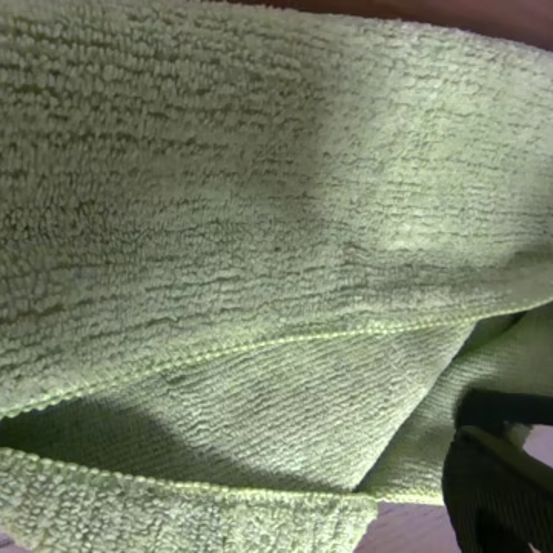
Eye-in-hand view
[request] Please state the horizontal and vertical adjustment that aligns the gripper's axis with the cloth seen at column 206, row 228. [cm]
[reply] 0.1 centimetres right, 3.1 centimetres up.
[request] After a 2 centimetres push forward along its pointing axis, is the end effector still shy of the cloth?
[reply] Yes.
